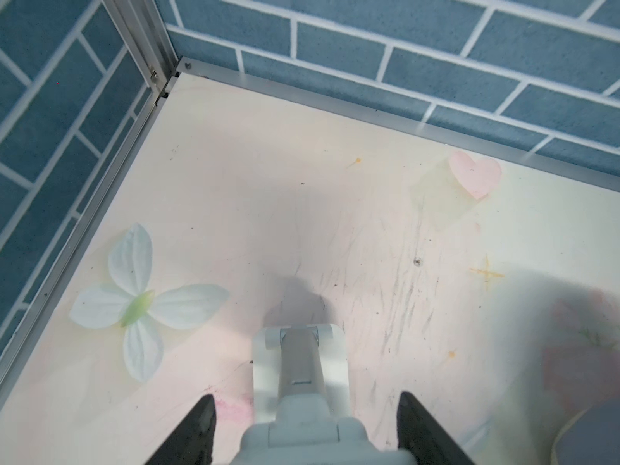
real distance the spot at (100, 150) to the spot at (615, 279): 0.515 meters.
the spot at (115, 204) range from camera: 0.231 meters.
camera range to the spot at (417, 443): 0.071 meters.
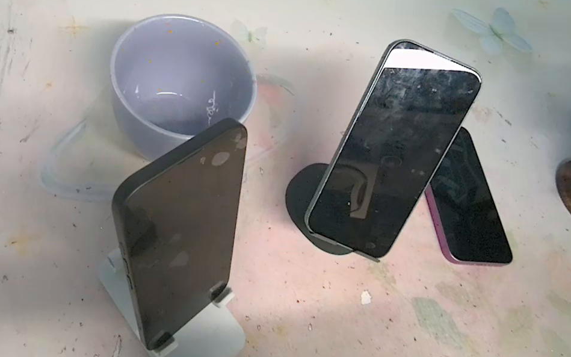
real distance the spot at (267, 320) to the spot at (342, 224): 0.092 meters.
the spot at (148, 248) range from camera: 0.178 meters.
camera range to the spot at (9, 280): 0.258 meters.
